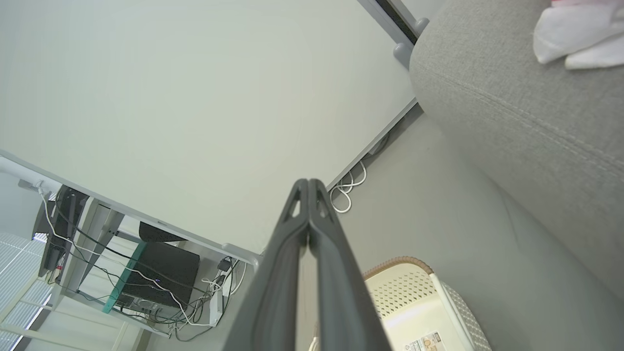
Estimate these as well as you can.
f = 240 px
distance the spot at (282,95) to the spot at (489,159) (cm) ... 55
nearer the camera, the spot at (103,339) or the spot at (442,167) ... spot at (442,167)
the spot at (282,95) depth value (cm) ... 69
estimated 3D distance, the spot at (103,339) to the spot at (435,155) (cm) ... 318
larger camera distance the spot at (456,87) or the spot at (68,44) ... spot at (68,44)
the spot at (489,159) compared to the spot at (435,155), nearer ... spot at (489,159)
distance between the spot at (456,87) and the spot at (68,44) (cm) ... 85
